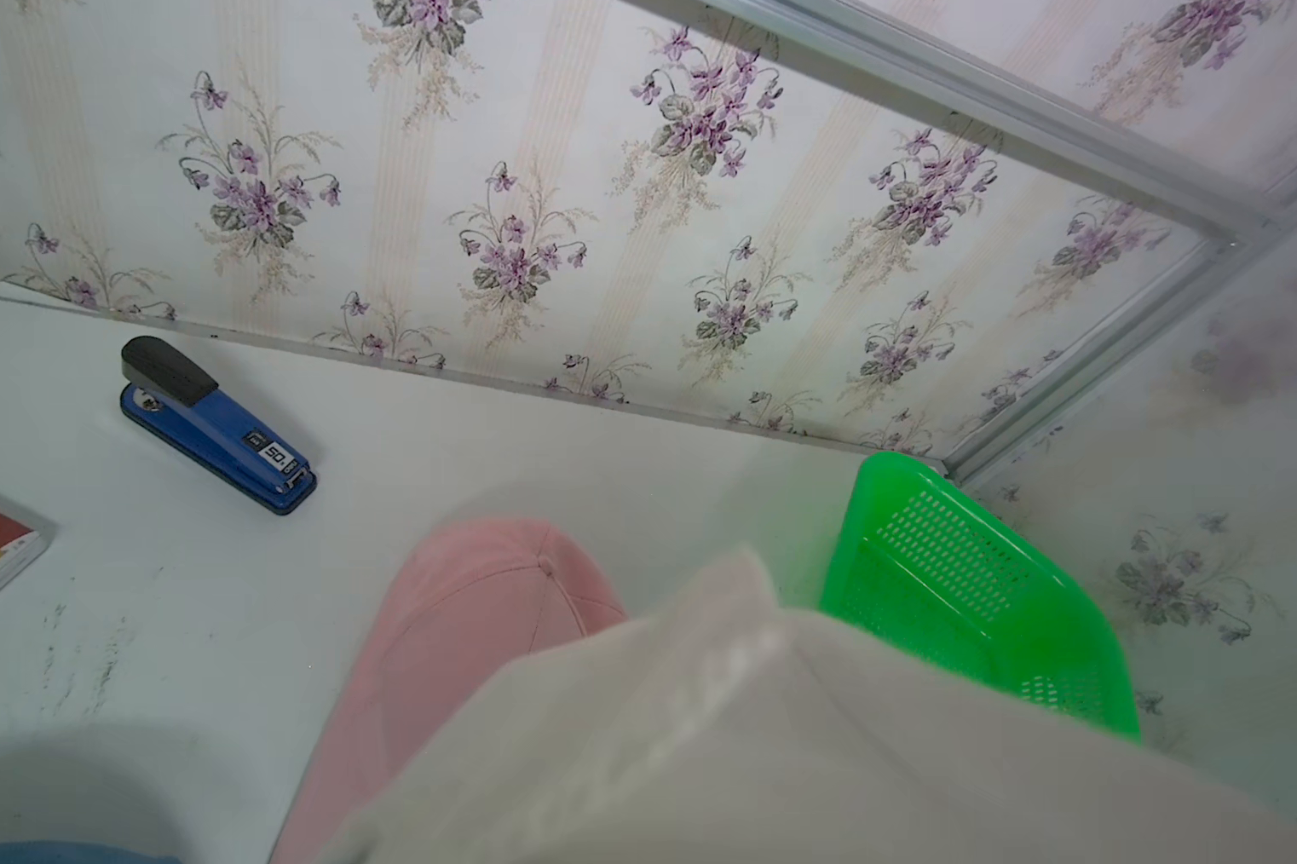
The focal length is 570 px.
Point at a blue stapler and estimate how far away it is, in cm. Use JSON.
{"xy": [175, 402], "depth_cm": 40.3}
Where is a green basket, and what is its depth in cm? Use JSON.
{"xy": [936, 579], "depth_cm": 59.8}
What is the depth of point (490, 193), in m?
0.484
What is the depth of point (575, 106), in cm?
44.6
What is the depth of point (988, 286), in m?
0.613
